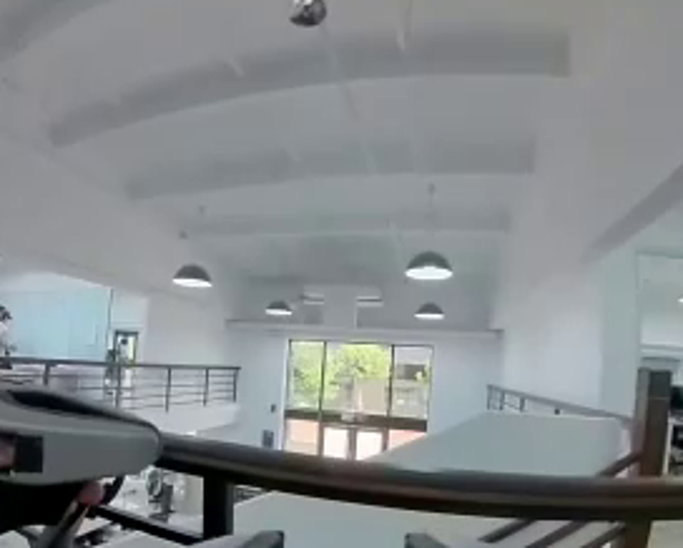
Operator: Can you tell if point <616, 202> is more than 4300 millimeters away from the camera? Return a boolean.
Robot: false
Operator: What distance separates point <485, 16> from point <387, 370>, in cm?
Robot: Close to 446.2 centimeters.
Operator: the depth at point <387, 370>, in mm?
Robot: About 5443 millimeters from the camera.
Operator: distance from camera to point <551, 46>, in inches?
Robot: I'd say 104.9 inches.
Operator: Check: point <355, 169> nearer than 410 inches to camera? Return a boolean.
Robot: true
